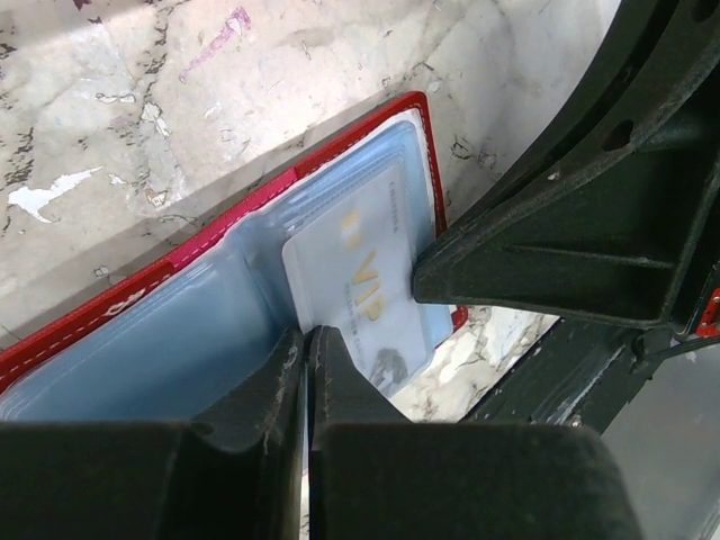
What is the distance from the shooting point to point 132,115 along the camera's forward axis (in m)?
0.118

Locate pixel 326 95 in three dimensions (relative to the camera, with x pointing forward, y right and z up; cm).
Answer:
(15.1, -1.0, 5.4)

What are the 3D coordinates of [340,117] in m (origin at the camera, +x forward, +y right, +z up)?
(0.156, -0.006, 0.049)

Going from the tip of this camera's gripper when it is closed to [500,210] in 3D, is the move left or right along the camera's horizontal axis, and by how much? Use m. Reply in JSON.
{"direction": "right", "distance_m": 0.058}

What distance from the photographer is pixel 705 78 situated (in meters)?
0.126

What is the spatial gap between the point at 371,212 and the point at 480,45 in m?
0.084

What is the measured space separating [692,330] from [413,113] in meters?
0.113

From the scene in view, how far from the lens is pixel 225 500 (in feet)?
0.146

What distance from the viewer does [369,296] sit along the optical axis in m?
0.166

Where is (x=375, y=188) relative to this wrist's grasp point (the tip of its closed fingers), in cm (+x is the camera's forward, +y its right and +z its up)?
(1.0, 1.9, 4.7)

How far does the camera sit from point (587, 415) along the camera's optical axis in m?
0.325

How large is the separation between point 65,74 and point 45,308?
5.5 cm

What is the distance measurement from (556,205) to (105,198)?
0.128 metres

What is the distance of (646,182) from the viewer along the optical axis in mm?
146

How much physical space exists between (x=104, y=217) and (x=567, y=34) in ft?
0.684

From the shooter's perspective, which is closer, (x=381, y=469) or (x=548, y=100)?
(x=381, y=469)

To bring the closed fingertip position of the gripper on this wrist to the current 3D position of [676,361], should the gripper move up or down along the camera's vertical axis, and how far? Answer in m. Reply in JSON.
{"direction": "down", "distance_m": 0.056}

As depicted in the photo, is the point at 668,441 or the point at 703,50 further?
the point at 668,441

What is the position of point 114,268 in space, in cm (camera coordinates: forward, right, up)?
(12.3, -6.4, 0.0)

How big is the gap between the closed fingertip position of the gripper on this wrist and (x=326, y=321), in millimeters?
9

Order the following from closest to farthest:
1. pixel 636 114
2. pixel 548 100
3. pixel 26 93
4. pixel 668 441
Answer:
1. pixel 26 93
2. pixel 636 114
3. pixel 548 100
4. pixel 668 441

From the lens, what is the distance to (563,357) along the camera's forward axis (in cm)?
29.0

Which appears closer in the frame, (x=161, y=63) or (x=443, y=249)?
(x=161, y=63)

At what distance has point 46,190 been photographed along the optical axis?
0.360 ft

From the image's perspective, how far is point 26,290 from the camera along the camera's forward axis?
112 millimetres

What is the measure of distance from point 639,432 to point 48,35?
1.489 feet

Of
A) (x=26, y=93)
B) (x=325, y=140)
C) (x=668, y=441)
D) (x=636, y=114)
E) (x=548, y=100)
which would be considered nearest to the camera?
(x=26, y=93)
